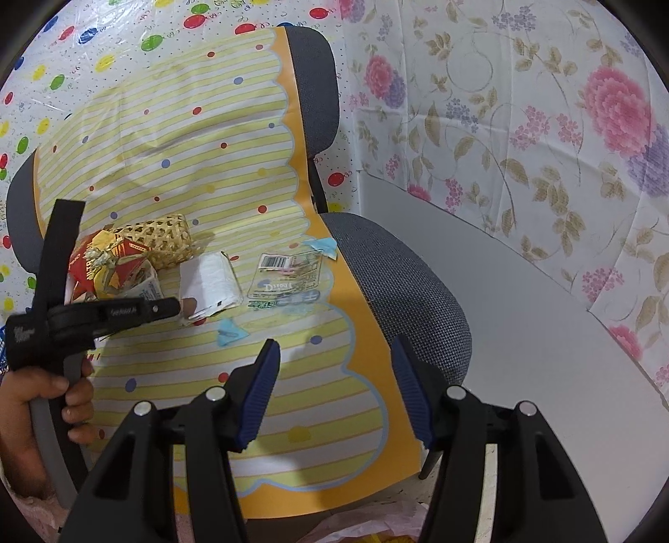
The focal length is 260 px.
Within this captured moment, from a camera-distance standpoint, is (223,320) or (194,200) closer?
(223,320)

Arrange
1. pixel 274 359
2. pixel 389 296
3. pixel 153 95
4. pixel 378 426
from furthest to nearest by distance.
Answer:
pixel 153 95 > pixel 389 296 > pixel 378 426 > pixel 274 359

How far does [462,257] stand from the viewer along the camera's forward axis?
18.44 inches

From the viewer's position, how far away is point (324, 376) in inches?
6.61

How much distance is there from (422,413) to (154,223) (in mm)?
362

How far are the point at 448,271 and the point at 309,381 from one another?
1.491ft

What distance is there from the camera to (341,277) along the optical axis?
0.809 feet

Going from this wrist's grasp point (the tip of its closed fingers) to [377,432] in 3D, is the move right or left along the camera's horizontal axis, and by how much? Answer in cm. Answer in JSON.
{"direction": "right", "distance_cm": 2.6}

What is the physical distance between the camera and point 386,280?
0.762 ft

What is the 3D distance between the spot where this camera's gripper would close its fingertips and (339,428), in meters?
0.055

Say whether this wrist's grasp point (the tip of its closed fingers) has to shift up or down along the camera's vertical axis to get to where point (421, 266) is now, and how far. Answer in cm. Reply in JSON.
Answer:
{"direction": "up", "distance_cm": 5.2}

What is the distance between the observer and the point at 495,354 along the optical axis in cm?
45.1

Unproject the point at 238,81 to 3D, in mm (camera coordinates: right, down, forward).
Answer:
(-145, -307, 284)

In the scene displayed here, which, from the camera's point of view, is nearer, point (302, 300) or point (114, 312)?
point (114, 312)

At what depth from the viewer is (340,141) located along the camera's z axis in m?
0.632

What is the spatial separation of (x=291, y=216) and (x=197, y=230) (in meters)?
0.169

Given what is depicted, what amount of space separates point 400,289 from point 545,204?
0.267 meters

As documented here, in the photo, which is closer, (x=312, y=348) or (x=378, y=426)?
(x=378, y=426)

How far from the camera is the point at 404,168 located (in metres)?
0.519

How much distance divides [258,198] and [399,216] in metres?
0.363

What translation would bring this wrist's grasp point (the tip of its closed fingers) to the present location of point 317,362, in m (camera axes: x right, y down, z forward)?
(-0.013, 0.021, 0.048)

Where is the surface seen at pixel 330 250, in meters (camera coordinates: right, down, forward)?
(-0.004, -0.035, 0.287)

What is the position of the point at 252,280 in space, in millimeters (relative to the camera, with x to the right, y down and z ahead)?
(-88, -2, 271)

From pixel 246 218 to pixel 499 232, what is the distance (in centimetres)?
42.9

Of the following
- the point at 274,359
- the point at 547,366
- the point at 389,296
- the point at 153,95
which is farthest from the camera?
the point at 547,366

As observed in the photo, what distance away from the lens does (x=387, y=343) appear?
0.588 ft

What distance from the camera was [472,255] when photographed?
0.441 metres
